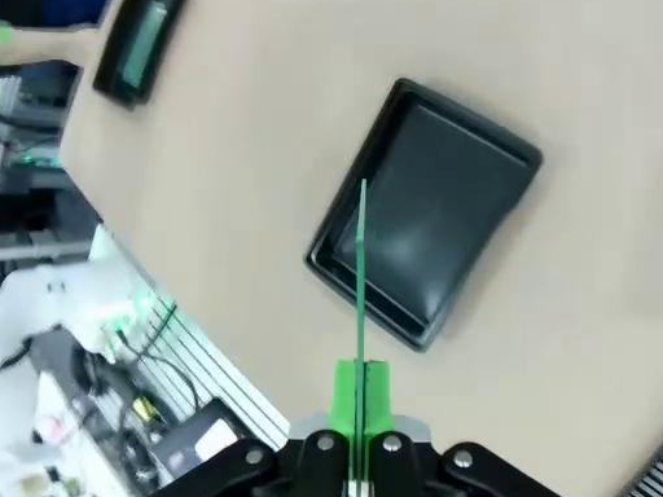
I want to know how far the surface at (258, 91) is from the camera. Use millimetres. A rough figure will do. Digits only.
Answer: 487
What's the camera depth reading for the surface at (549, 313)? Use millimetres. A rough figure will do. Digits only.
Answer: 342
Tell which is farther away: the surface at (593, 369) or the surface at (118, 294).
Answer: surface at (118, 294)
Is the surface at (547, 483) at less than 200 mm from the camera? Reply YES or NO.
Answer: NO
